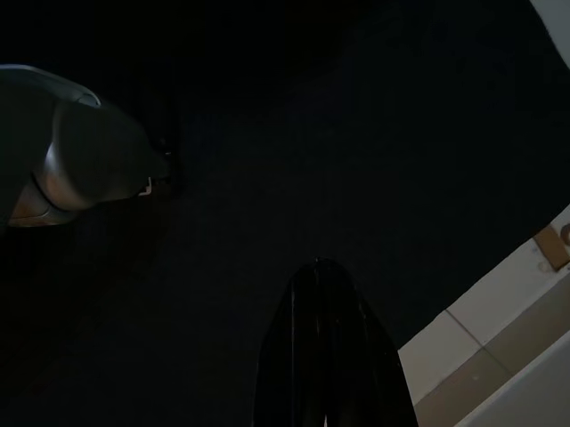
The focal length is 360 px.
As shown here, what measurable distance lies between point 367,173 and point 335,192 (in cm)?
5.6

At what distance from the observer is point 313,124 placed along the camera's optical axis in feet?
1.74

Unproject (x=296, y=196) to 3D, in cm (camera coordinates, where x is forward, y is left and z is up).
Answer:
(54.1, -1.6, 2.0)

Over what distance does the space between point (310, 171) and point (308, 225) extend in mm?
81

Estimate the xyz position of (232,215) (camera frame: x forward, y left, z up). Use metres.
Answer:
(0.533, 0.077, -0.010)

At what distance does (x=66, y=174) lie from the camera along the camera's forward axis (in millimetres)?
210

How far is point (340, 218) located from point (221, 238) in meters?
0.18

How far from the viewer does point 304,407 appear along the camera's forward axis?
6.4 cm

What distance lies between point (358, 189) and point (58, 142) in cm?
41.1

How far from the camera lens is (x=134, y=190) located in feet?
1.02

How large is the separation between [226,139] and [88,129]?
11.62 inches

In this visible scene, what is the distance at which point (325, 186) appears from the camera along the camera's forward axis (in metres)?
0.54

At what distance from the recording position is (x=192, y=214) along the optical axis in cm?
53.1

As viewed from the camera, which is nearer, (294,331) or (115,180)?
(294,331)

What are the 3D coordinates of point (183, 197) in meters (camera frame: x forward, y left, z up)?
(0.527, 0.148, 0.018)

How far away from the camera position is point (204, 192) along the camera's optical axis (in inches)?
20.64

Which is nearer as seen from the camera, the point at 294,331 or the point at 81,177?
the point at 294,331

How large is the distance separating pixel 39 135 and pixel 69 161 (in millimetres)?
21

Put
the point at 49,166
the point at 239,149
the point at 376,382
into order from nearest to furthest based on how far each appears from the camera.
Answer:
the point at 376,382 < the point at 49,166 < the point at 239,149

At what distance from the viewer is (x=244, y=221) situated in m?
0.54

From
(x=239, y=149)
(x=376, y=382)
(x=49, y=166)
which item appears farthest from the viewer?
(x=239, y=149)

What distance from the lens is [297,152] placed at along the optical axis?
0.53 m

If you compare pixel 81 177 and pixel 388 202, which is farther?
pixel 388 202
